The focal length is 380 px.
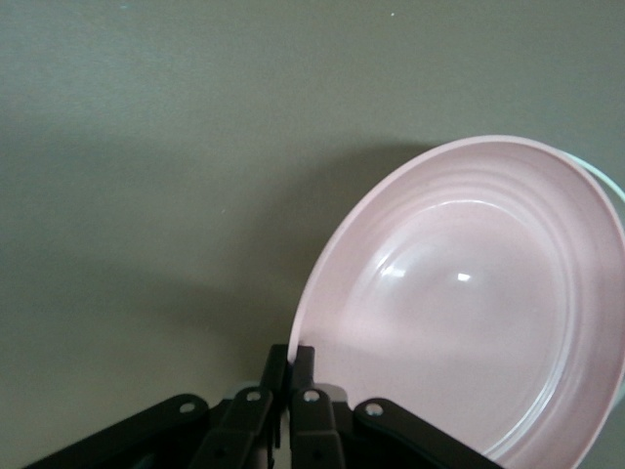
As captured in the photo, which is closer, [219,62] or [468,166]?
[468,166]

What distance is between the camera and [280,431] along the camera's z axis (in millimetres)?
138

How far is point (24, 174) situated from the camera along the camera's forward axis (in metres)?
0.21

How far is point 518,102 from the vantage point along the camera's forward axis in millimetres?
215

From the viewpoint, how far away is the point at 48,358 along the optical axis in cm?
22.6

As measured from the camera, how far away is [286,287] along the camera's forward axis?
22.6cm

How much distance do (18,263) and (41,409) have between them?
3.64 inches

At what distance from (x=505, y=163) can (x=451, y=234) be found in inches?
1.62

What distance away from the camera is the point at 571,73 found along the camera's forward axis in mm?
213

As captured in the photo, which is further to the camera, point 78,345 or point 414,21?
point 78,345

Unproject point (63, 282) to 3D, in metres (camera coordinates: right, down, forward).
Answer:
(-0.147, 0.026, 0.219)

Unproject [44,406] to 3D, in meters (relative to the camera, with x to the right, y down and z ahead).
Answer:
(-0.167, 0.103, 0.231)

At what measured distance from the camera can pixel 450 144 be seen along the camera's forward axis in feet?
0.55

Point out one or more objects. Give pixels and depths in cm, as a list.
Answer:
- pink plate (468, 302): 20.2 cm

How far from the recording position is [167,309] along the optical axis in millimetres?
225

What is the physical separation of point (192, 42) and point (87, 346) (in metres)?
0.19

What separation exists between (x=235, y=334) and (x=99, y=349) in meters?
0.08
